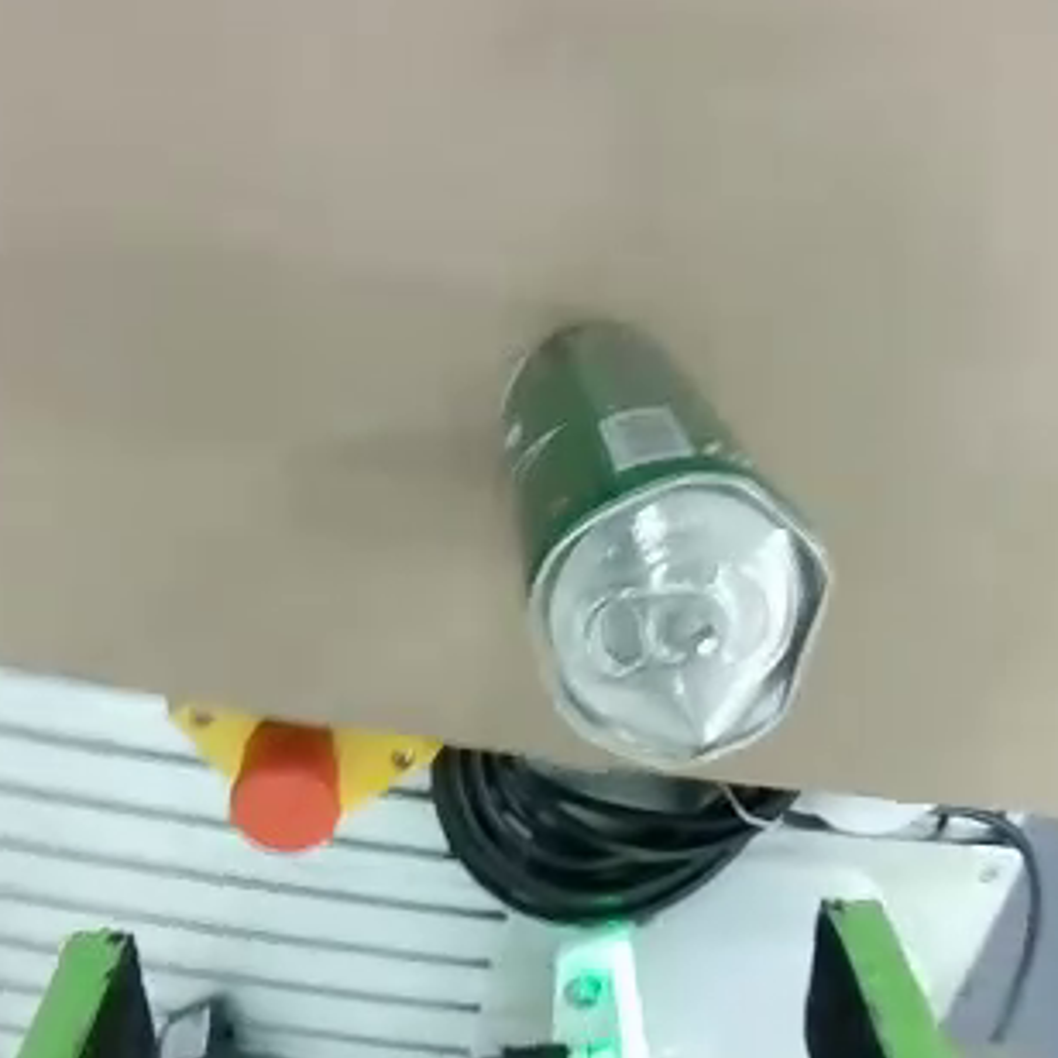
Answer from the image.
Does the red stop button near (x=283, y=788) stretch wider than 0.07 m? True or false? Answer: false
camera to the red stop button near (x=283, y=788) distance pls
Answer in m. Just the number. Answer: 0.368
